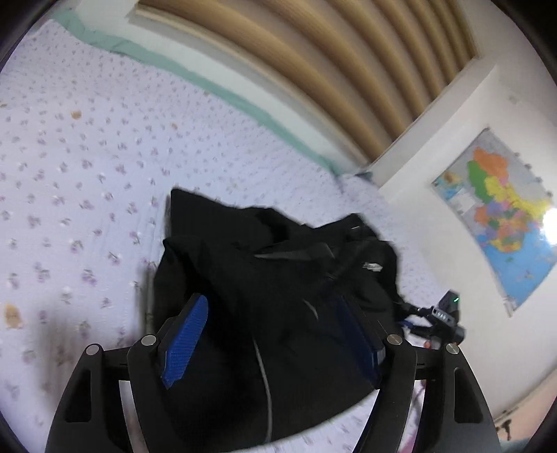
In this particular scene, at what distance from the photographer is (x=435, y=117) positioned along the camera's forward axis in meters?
0.88

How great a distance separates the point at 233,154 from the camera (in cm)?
51.6

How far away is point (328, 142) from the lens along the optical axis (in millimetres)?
1013

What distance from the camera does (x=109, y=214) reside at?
8.07 inches

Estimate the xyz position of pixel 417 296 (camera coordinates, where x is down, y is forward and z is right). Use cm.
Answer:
(22.6, 69.6, 56.2)

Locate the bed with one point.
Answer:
[70, 146]

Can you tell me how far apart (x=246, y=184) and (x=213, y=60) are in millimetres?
584

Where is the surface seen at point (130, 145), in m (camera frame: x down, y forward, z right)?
(-0.164, 0.295, -0.254)

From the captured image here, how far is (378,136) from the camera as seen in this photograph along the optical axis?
1015 millimetres

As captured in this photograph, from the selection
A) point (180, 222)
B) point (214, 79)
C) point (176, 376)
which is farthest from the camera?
point (214, 79)

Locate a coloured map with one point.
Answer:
(501, 213)

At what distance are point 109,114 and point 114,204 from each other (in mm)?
246

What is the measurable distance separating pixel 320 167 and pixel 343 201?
196 mm

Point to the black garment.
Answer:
[265,279]

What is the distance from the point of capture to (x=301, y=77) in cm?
70.7

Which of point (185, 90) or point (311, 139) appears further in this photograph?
point (311, 139)

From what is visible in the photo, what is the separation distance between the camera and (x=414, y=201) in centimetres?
109.5

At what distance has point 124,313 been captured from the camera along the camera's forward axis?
0.16 m

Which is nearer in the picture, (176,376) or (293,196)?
(176,376)

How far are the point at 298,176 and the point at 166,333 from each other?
701mm
